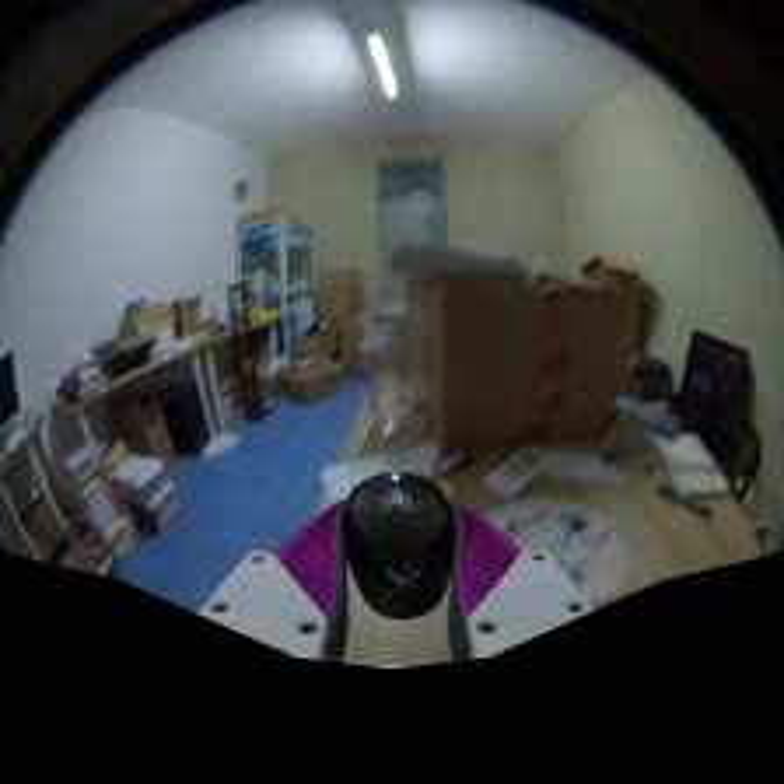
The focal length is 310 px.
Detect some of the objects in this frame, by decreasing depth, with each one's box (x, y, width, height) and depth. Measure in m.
- cardboard box: [332, 318, 32, 60]; 3.201 m
- cardboard box: [315, 270, 49, 59]; 3.146 m
- cardboard box: [294, 329, 42, 31]; 3.092 m
- cardboard box: [276, 357, 67, 45]; 2.623 m
- cardboard box: [175, 298, 25, 42]; 1.985 m
- black computer tower: [164, 385, 46, 70]; 1.738 m
- cardboard box: [581, 256, 63, 94]; 1.676 m
- cardboard box: [108, 396, 67, 70]; 1.434 m
- white paper: [542, 448, 84, 35]; 0.503 m
- cardboard box: [406, 273, 224, 175]; 0.502 m
- white paper: [322, 441, 119, 63]; 0.493 m
- round white plate: [486, 497, 140, 109]; 0.317 m

